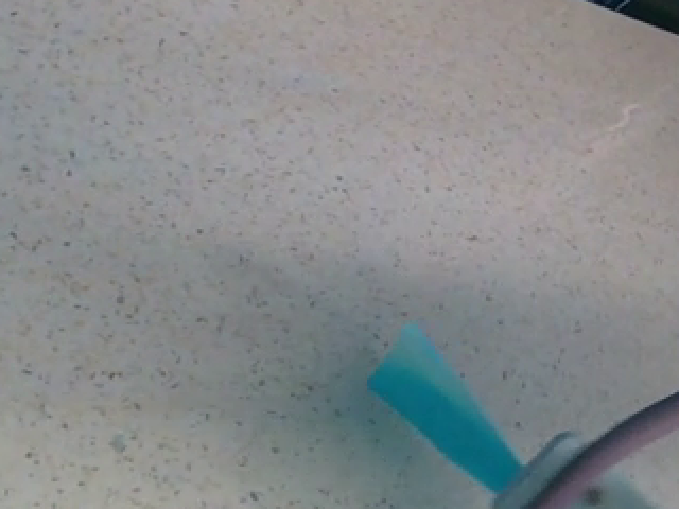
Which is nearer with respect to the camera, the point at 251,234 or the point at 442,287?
the point at 251,234

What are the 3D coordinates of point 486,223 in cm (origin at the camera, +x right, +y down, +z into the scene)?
(10.5, -2.3, 58.8)

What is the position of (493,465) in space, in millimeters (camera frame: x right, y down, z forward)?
(75, 101, 407)

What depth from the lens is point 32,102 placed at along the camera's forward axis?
440 mm

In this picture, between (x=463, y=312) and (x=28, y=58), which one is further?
(x=463, y=312)

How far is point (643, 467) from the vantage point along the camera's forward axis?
1.874ft

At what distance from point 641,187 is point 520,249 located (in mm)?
184

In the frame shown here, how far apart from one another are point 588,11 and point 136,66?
1.614 ft

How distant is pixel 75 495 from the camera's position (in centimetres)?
37.6

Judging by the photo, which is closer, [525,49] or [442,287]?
[442,287]

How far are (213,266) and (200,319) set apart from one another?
0.032 metres

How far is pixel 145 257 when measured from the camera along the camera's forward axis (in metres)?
0.439

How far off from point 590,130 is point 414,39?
186mm

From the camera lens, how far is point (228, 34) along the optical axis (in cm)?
53.2

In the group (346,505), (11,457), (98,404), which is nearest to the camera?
(11,457)

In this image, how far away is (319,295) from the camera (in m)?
0.487

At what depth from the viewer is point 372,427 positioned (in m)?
0.471

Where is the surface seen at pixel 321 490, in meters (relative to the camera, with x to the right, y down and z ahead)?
(-0.009, 0.122, 0.439)

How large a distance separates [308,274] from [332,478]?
0.381 ft

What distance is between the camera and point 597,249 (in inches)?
25.34

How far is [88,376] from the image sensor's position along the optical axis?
399 mm

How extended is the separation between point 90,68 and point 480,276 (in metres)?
0.284

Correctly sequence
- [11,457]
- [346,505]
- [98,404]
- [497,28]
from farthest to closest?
[497,28], [346,505], [98,404], [11,457]
